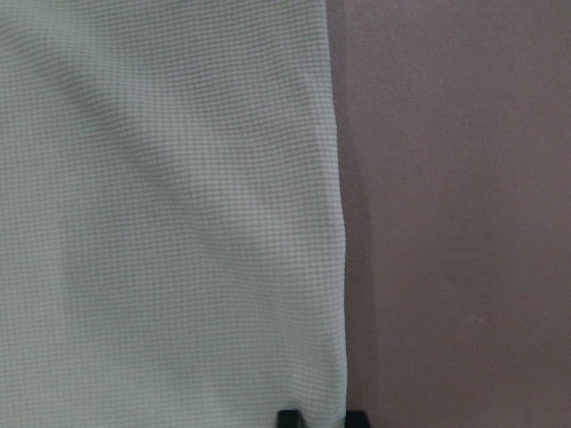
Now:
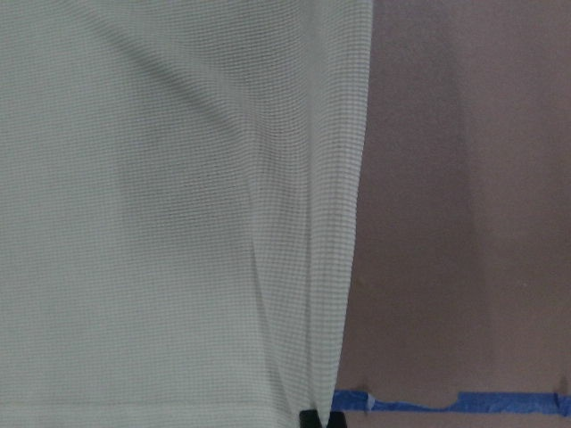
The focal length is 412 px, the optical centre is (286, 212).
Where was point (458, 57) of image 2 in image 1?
[398, 26]
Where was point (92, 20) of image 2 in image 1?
out of view
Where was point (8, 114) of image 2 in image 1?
out of view
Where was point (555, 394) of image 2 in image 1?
out of view
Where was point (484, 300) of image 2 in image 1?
[430, 342]
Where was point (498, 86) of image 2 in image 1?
[448, 64]
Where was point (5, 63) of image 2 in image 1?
out of view
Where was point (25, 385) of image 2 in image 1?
out of view
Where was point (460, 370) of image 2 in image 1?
out of view
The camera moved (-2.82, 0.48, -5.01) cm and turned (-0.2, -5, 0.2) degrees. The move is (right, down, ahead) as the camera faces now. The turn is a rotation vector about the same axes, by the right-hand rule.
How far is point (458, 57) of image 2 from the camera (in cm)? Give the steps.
Match in image 1: (398, 26)
Lens distortion: small
With the camera's turn undone = (398, 26) rotated by (0.2, 5, -0.2) degrees = (437, 19)
Parallax in y = 19 - 57 = -38 px
Pixels from centre = 19 - 212 = -193 px
Depth = (focal length * move down - pixels from centre * move ahead) / parallax = (412 * 0.48 - (-193) * (-5.01)) / (-38) = (197.76 - 966.93) / (-38) = -769.17 / (-38) = 20.2 cm
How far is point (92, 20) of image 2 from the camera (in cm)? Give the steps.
Match in image 1: out of view, so can't triangulate
Estimated depth: about 22.0 cm
